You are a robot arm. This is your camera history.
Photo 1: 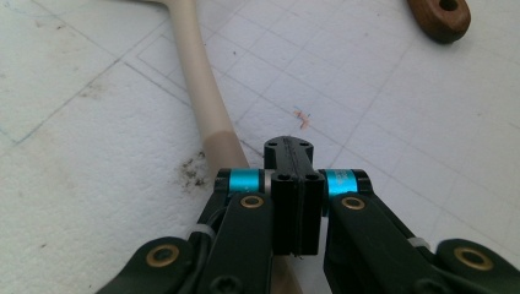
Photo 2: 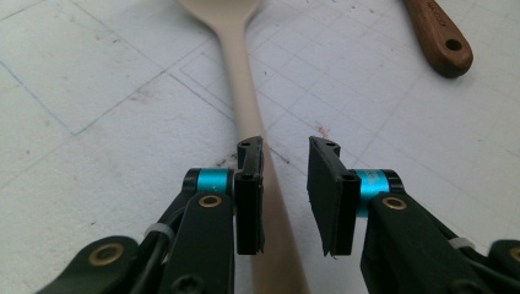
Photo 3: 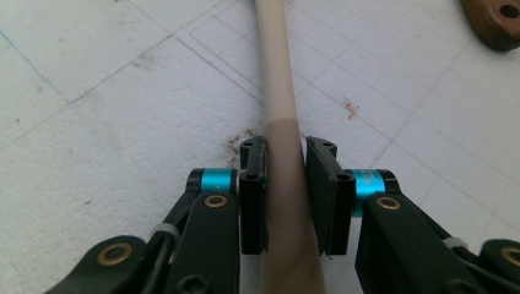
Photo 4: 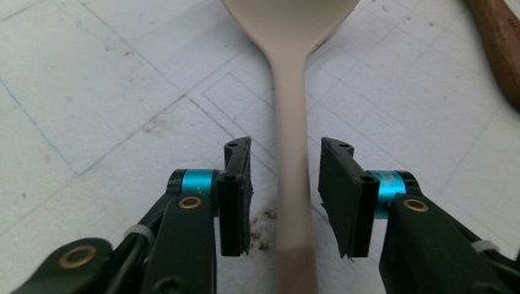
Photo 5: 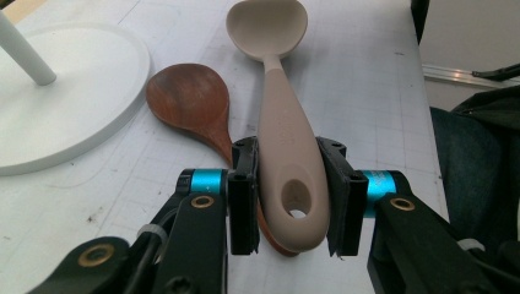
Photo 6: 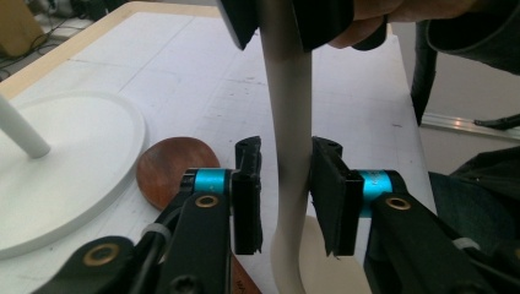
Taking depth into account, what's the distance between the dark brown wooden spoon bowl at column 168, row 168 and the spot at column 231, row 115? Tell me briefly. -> About 0.101 metres apart.
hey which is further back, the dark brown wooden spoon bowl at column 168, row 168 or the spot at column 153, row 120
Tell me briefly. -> I'd go with the spot at column 153, row 120.
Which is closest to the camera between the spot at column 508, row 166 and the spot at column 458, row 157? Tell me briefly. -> The spot at column 508, row 166 is closest.
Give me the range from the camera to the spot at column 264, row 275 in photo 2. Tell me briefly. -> Estimated at 0.092 metres.
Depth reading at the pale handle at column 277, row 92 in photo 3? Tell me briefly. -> About 0.115 metres from the camera.
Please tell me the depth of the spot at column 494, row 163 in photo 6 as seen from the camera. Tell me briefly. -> Approximately 0.436 metres.
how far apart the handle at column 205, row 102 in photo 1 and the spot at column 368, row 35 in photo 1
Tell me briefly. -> Just about 0.100 metres.
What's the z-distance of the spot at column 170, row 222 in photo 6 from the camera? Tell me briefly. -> Looks like 0.070 metres.
